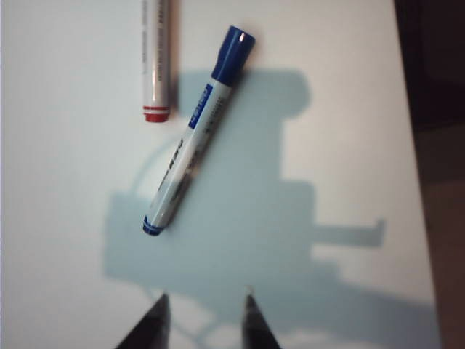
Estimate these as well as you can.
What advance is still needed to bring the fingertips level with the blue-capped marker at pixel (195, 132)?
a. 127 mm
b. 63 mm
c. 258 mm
a
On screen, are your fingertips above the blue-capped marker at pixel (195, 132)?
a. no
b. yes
a
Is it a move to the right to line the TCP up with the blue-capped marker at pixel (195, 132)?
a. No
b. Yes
a
